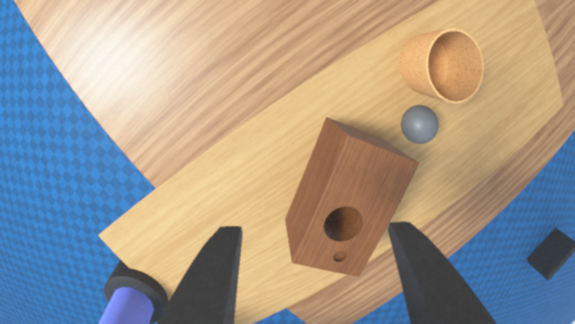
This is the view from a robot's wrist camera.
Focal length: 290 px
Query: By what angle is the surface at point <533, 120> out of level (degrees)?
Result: 0 deg
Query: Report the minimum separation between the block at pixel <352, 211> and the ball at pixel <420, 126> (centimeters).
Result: 1.7 cm
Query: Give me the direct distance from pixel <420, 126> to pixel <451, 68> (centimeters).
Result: 8.5 cm
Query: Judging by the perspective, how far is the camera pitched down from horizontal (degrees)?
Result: 71 deg
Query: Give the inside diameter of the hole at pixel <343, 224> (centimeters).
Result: 3.4 cm
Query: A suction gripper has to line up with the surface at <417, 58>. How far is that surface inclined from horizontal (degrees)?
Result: 89 deg
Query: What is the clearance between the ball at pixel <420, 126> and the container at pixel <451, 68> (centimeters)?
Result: 1.0 cm
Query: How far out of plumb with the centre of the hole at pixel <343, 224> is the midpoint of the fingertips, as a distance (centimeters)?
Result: 8.4 cm
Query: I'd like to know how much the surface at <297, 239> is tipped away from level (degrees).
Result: 89 deg
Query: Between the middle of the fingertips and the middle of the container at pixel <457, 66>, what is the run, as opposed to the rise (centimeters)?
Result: 16.6 cm
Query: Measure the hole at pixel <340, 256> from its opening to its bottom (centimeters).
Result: 0.5 cm
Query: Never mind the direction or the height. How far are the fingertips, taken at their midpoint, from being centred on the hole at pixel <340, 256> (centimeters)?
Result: 11.3 cm
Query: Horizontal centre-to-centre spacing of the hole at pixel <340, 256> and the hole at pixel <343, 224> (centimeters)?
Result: 3.3 cm
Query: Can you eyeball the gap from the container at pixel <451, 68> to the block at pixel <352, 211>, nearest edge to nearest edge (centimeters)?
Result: 5.9 cm
